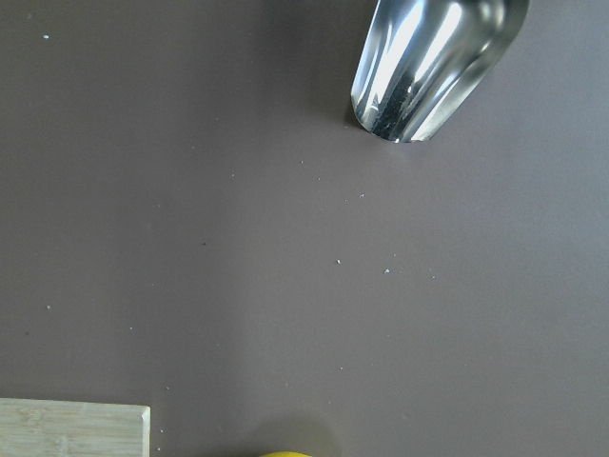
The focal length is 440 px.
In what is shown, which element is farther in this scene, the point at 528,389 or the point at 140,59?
the point at 528,389

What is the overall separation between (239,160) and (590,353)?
33.0 centimetres

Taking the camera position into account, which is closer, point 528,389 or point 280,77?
point 280,77

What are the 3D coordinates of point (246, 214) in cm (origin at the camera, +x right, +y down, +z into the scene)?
(-4.6, -1.0, 34.3)

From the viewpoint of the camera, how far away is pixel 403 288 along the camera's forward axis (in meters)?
0.354

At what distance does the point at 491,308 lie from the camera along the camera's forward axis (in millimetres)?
358

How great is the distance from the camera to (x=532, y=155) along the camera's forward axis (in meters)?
0.347

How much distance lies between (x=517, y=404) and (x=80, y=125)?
0.415m

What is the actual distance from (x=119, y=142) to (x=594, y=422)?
1.483 feet

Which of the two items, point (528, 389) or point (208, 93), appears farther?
point (528, 389)

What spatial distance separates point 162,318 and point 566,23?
0.390m

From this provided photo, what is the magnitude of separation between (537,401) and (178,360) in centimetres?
29.9

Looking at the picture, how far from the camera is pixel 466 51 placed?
1.009 feet

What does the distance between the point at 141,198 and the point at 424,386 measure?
0.896 feet

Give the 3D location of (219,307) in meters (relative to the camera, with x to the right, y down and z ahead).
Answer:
(-0.069, 0.064, 0.350)

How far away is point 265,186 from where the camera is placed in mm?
341

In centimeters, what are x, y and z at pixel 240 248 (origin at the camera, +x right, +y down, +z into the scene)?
(-5.1, 1.7, 34.5)

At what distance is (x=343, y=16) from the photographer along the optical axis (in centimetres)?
33.1

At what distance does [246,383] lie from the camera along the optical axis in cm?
35.7

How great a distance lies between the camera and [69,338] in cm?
34.7

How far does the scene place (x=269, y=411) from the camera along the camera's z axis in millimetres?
360
